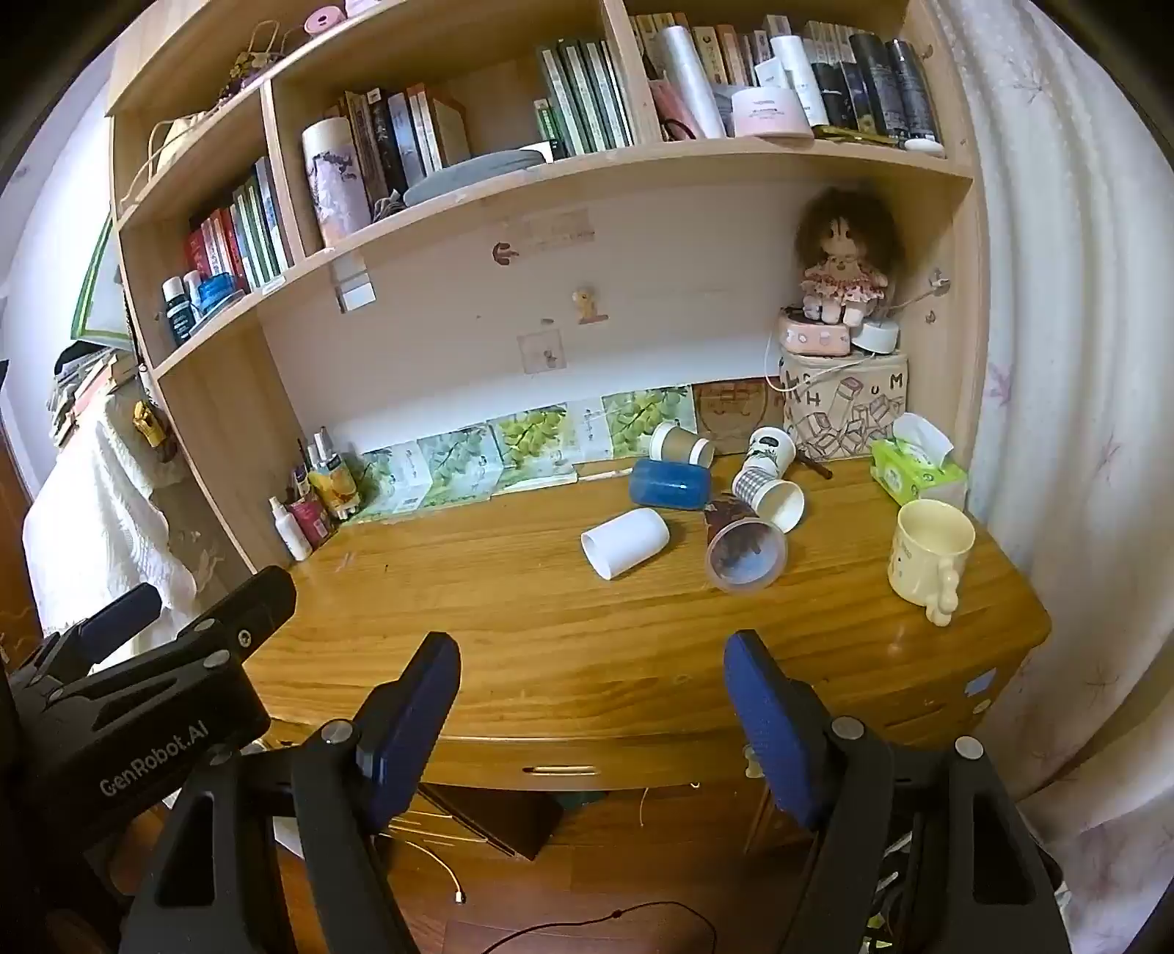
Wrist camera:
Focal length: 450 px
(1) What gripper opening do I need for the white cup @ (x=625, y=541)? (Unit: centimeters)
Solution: About 5.9 cm
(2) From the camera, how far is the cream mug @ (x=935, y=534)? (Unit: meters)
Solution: About 0.394 m
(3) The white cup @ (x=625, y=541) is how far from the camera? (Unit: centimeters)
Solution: About 51.8 cm
